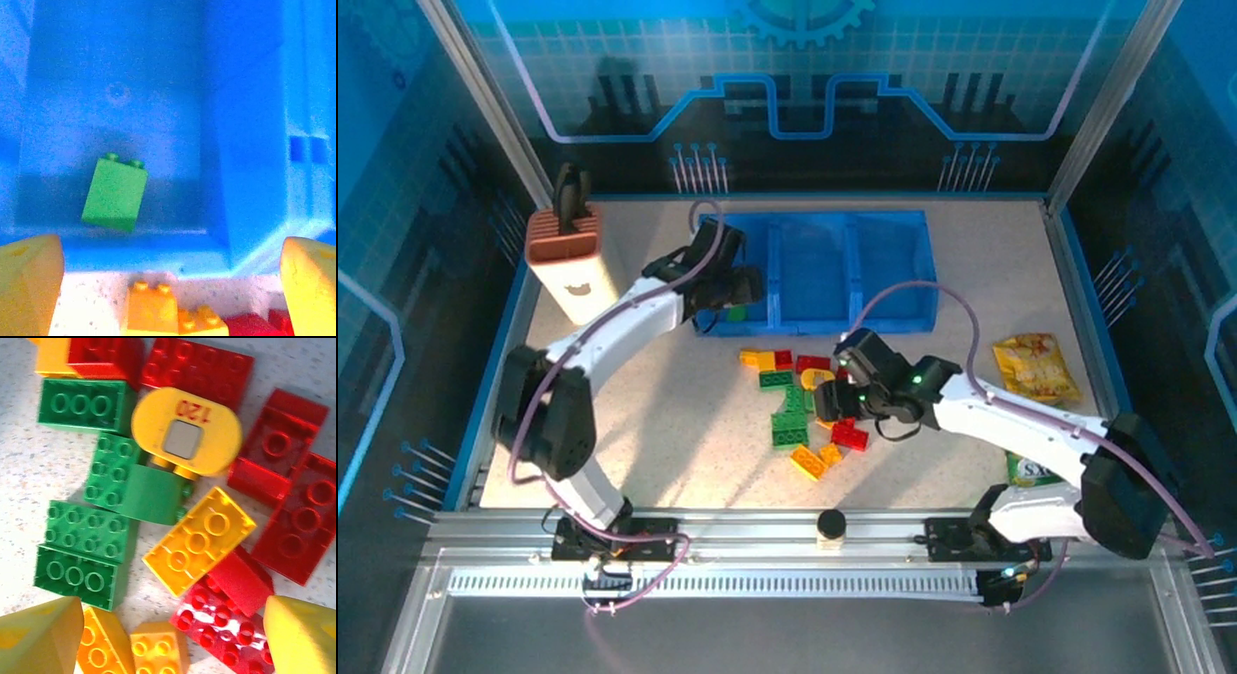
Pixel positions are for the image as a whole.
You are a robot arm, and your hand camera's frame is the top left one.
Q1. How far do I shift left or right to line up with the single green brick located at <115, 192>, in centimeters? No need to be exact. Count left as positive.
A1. 3

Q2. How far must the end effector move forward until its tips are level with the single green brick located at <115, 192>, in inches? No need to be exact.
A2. 4

